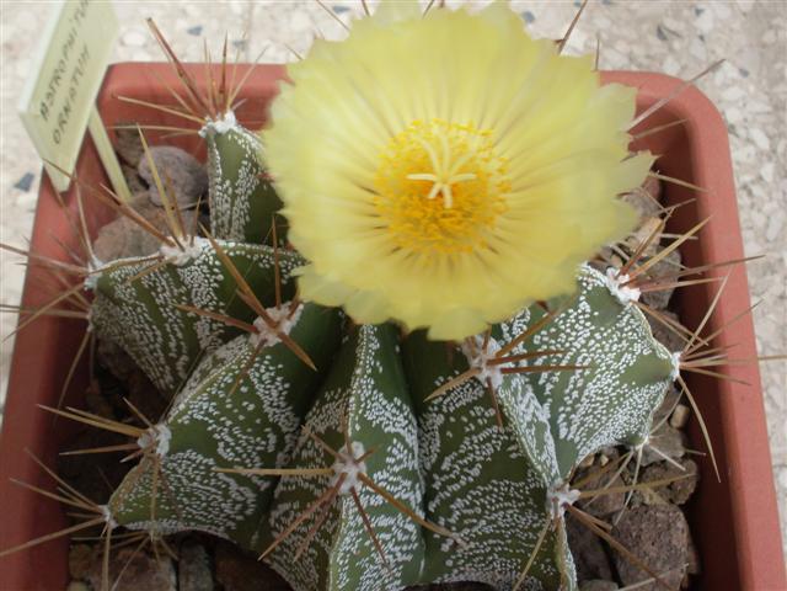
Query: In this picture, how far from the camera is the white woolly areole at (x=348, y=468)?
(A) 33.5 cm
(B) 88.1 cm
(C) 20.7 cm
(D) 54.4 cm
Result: C
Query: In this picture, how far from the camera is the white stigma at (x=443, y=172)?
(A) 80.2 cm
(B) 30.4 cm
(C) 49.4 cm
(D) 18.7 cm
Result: D
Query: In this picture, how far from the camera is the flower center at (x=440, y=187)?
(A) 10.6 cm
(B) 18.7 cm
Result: B
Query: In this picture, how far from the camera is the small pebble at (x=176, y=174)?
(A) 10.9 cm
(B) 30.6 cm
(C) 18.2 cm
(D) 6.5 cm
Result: B
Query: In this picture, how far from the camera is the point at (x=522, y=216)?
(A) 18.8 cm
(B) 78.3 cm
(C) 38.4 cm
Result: A
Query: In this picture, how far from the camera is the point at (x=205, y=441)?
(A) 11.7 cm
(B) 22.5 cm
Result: B
